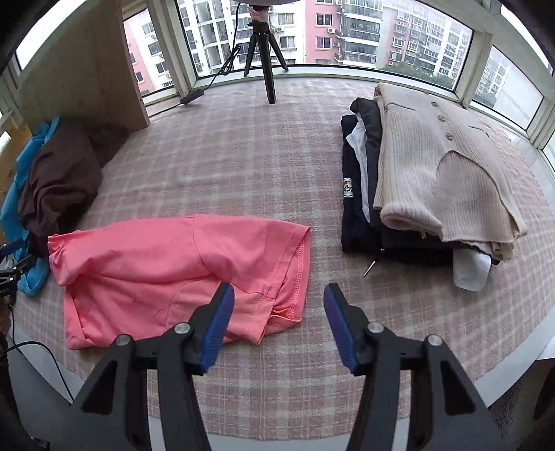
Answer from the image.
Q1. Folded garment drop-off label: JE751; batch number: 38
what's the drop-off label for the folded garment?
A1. The drop-off label for the folded garment is JE751.

Q2. Report the point-to-point distance between the checked cloth located at (243,167) and the pink shirt located at (180,264). Answer in a sentence.
A2. I'd say 0.176 meters.

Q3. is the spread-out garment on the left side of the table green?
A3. No, it's pink.

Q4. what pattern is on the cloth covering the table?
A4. A small check pattern.

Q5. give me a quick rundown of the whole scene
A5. A table with a checked cover stands by large windows, with a pink garment laid out on the left and a stack of folded clothes on the right. Two dark gripper fingers reach in from the bottom, and more dark and blue fabric is bunched at the left edge. A black tripod stands at the far side, with apartment buildings visible outside.

